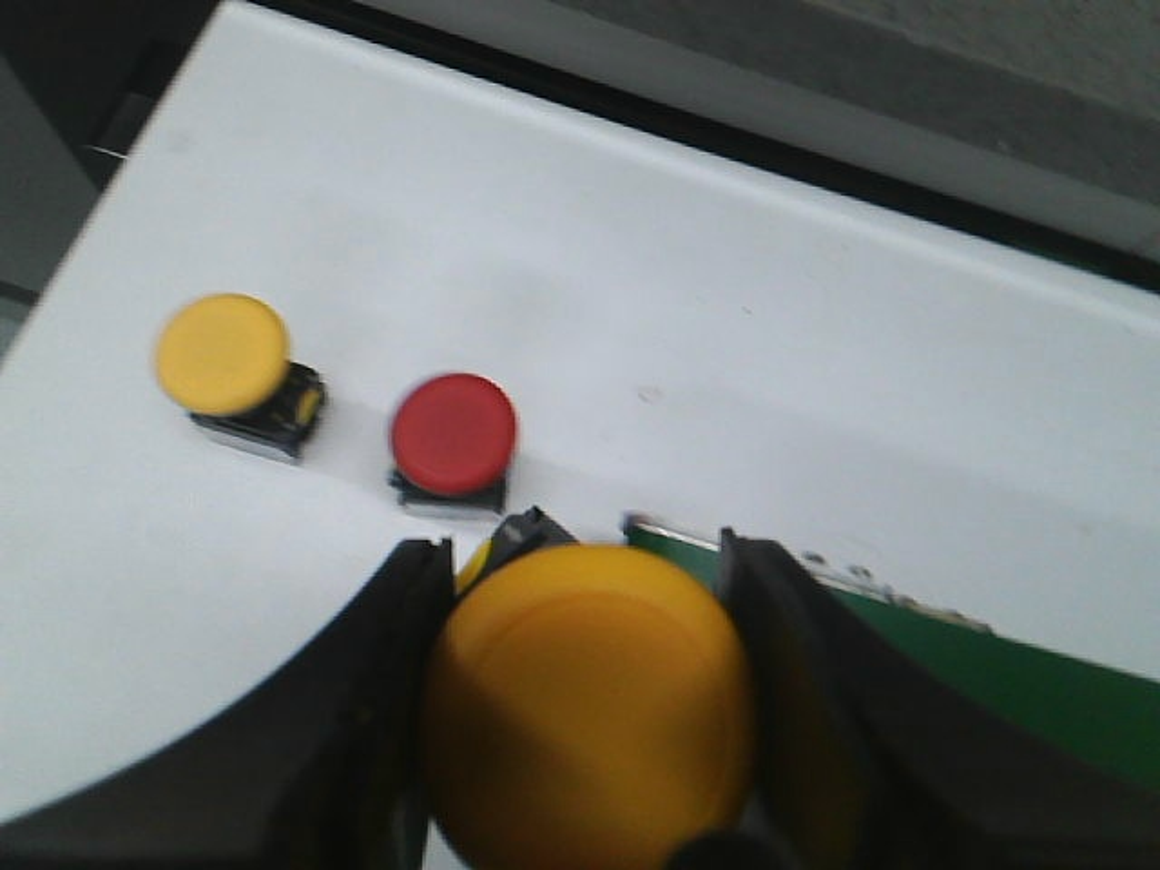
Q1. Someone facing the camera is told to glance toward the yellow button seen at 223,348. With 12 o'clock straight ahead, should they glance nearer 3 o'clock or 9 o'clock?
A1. 3 o'clock

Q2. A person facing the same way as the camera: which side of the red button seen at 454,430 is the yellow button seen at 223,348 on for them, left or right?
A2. left

